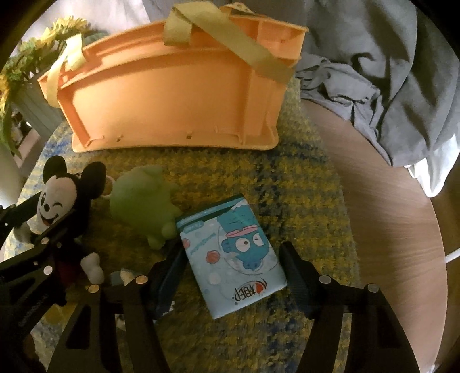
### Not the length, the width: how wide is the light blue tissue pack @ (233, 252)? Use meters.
Approx. 0.049 m

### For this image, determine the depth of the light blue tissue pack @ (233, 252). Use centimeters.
Approx. 10.1 cm

